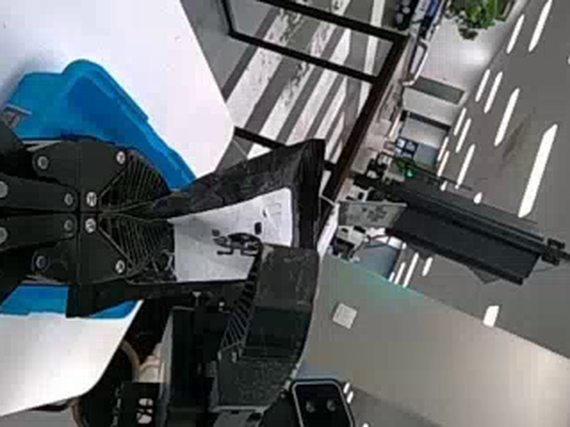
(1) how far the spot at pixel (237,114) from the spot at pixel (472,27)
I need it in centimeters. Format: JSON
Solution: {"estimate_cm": 782.2}
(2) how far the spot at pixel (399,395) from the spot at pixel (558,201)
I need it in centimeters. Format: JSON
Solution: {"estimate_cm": 281.5}
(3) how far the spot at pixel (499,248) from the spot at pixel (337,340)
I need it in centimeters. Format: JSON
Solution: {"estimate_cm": 109.1}
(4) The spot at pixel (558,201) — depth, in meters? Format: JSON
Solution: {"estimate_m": 3.760}
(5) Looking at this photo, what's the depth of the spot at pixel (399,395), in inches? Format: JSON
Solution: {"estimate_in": 87.6}
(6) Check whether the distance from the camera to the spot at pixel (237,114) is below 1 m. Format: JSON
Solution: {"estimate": false}
